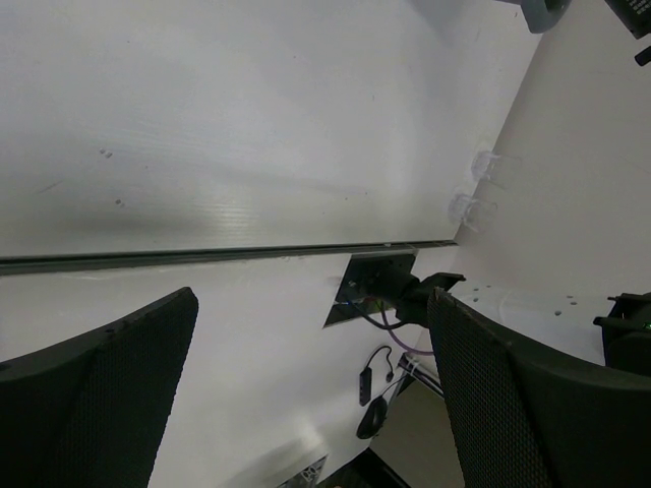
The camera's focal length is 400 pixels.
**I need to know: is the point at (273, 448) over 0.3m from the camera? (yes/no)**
Yes

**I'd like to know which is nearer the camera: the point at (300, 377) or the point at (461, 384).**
The point at (461, 384)

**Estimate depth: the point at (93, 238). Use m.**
0.316m

